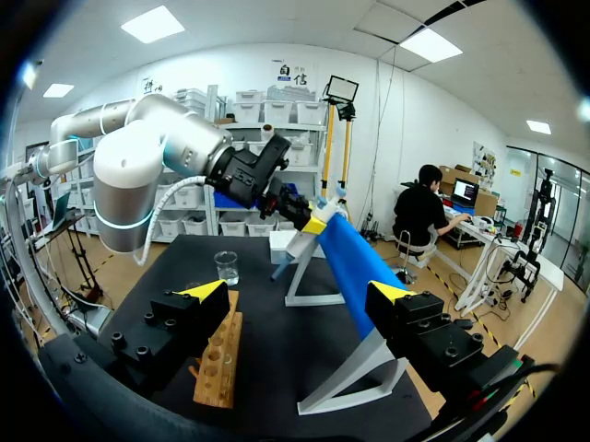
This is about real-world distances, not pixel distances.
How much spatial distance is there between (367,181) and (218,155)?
2537 millimetres

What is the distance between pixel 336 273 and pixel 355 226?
2.585m

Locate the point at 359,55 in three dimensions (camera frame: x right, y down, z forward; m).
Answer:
(0.832, -2.213, 1.917)

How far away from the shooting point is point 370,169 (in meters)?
2.477

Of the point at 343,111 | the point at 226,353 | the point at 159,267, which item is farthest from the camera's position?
the point at 343,111

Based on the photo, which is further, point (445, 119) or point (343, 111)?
point (445, 119)

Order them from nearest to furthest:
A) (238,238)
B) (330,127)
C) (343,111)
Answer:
1. (238,238)
2. (330,127)
3. (343,111)

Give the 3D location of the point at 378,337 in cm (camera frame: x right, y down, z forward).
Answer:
(6.5, 9.9, 12.6)

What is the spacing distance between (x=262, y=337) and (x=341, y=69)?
9.195ft

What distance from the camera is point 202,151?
231 mm

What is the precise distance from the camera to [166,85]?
174.4cm

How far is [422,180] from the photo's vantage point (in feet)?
4.728

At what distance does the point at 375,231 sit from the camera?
8.781ft

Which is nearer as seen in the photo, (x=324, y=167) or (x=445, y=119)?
(x=324, y=167)

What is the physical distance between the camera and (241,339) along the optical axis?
34.1 cm

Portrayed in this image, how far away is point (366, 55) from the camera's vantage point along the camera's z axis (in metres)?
1.891

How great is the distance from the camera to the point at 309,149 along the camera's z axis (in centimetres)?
178.5

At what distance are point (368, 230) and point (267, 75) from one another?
2.496m

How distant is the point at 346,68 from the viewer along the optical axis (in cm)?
198.8

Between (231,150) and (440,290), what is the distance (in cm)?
213.1

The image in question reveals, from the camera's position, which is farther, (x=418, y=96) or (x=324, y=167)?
(x=418, y=96)

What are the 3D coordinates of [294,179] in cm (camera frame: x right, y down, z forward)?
(-5.6, -46.0, 243.9)

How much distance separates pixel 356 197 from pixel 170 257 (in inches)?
93.99
